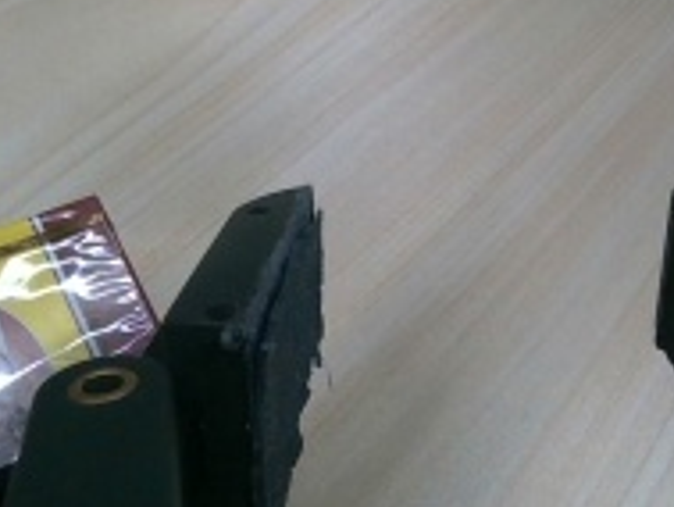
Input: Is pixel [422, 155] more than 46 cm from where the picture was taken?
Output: no
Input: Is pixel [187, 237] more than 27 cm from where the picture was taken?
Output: no
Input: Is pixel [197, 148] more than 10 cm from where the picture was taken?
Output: yes
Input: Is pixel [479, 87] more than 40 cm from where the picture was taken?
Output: no
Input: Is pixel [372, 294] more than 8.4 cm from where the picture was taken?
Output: yes
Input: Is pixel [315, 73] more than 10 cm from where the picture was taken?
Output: yes
